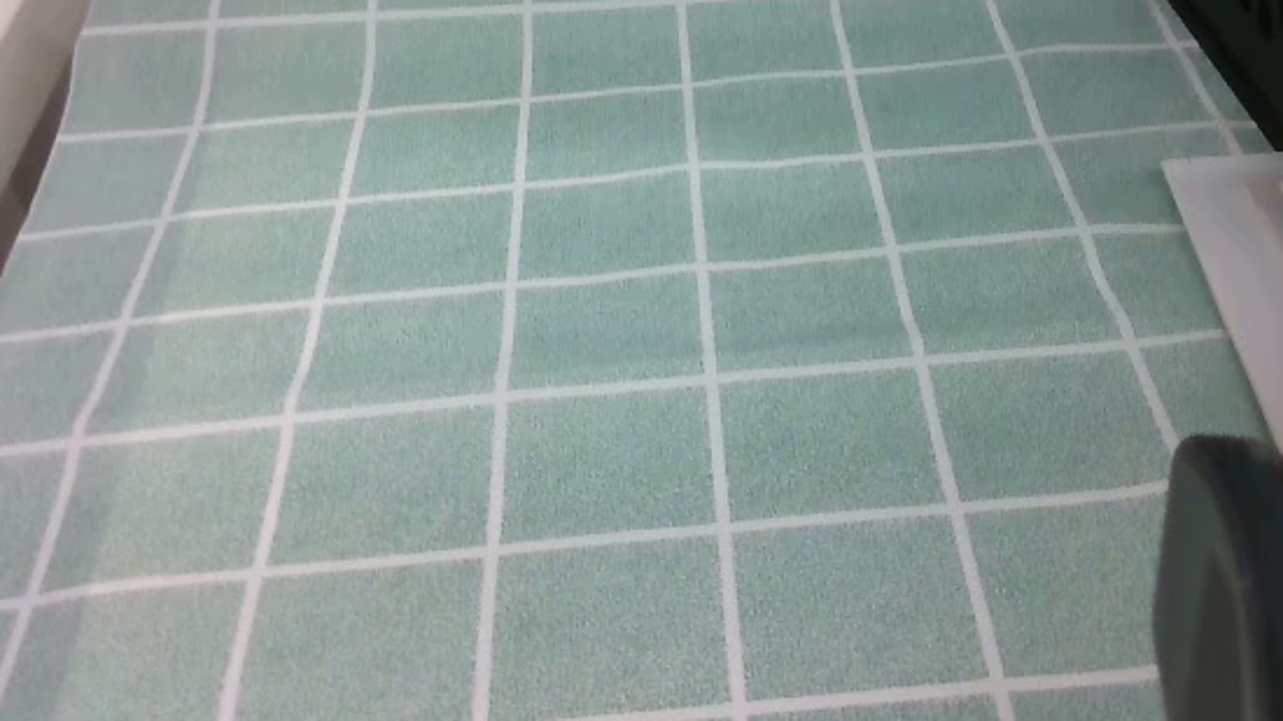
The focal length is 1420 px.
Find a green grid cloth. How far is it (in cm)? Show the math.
Pixel: (635, 213)
Edge pixels: (23, 235), (1180, 233)
Apparent span = sqrt((1180 - 23)^2 + (235 - 233)^2) = 1157 px
Actual span ≈ 30.7 cm
Depth = focal length * actual span / apparent span = 1420 * 30.7 / 1157 = 37.7 cm
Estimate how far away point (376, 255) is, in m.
0.375
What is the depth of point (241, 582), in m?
0.301
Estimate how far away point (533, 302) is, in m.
0.359
